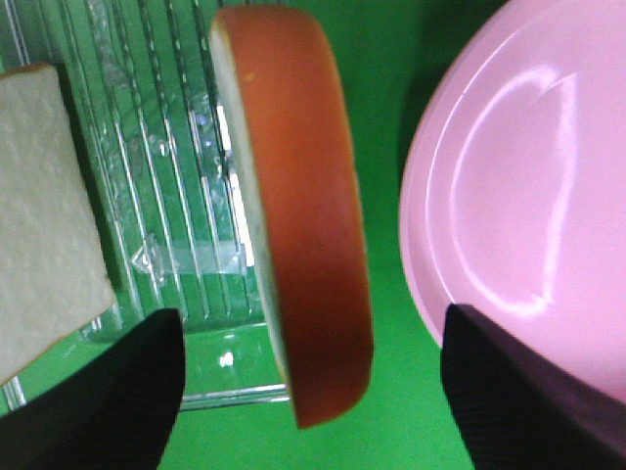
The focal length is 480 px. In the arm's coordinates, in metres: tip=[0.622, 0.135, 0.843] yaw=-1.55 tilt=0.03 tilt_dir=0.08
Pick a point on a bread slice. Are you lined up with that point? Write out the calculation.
Bread slice: at (55, 286)
Spot straight below the gripper: (310, 340)
Error right in the image ~ -0.098 m
Error up in the image ~ -0.022 m (as if seen from straight overhead; perspective puts the point's pixel above the landing spot)
Image right, in the arm's axes = (cos(yaw), sin(yaw)) = (cos(-1.55), sin(-1.55)) = (0.021, -1.000)
Image up, in the arm's axes = (-sin(yaw), cos(yaw)) = (1.000, 0.021)
Move = error right * image right + error up * image up = -0.098 * (0.021, -1.000) + (-0.022) * (1.000, 0.021) = (-0.024, 0.098) m
Goal = tip + move = (0.622, 0.135) + (-0.024, 0.098) = (0.598, 0.233) m
Distance to move = sqrt((-0.024)**2 + 0.098**2) = 0.101 m
Lined up (within 0.02 m)? 0.101 >= 0.02, so no
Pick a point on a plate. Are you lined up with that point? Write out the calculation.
Plate: at (514, 195)
Spot straight below the gripper: (310, 340)
Error right in the image ~ 0.090 m
Error up in the image ~ 0.009 m
Image right, in the arm's axes = (cos(yaw), sin(yaw)) = (cos(-1.55), sin(-1.55)) = (0.021, -1.000)
Image up, in the arm's axes = (-sin(yaw), cos(yaw)) = (1.000, 0.021)
Move = error right * image right + error up * image up = 0.090 * (0.021, -1.000) + 0.009 * (1.000, 0.021) = (0.011, -0.090) m
Goal = tip + move = (0.622, 0.135) + (0.011, -0.090) = (0.633, 0.045) m
Distance to move = sqrt(0.011**2 + (-0.090)**2) = 0.091 m
Lined up (within 0.02 m)? 0.091 >= 0.02, so no
